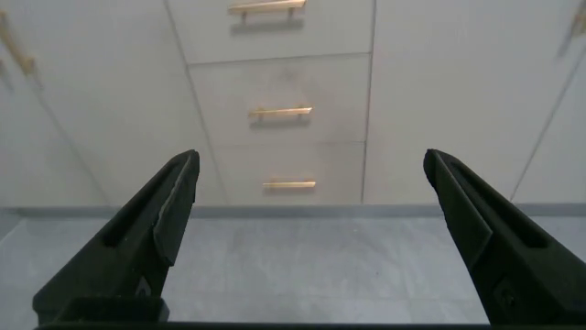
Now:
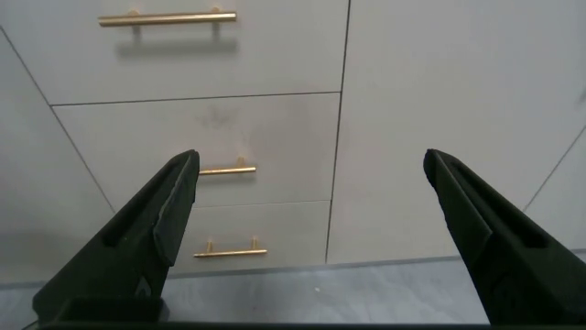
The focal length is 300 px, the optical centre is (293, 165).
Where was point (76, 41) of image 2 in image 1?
[211, 25]
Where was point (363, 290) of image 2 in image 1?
[392, 229]
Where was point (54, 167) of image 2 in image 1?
[182, 110]
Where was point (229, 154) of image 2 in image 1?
[293, 101]
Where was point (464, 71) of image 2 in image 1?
[454, 35]
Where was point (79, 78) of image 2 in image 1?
[208, 48]
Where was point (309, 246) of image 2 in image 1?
[348, 183]
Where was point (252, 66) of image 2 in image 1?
[311, 37]
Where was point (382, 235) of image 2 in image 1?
[405, 176]
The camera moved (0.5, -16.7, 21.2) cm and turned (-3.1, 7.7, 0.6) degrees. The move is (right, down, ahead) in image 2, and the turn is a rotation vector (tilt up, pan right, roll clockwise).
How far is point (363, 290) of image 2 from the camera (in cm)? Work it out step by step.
Same point in image 1: (392, 229)
Lens distortion: small
With the camera's turn undone = (392, 229) rotated by (3.1, -7.7, -0.6) degrees = (349, 210)
Disparity in y = 210 − 290 = -80 px
Pixels from centre = 210 − 165 = 45 px
Depth = (focal length × move down − pixels from centre × move ahead) ÷ disparity = (300 × (-16.7) − 45 × 21.2) ÷ (-80) = (-5010 − 954) ÷ (-80) = -5964 ÷ (-80) = 74.5 cm
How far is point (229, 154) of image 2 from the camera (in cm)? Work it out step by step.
Same point in image 1: (293, 101)
Lens distortion: small
With the camera's turn undone = (293, 101) rotated by (3.1, -7.7, -0.6) degrees = (251, 83)
Disparity in y = 83 − 154 = -71 px
Pixels from centre = 83 − 165 = -82 px
Depth = (focal length × move down − pixels from centre × move ahead) ÷ disparity = (300 × (-16.7) − (-82) × 21.2) ÷ (-71) = (-5010 − (-1738.4)) ÷ (-71) = -3271.6 ÷ (-71) = 46.1 cm
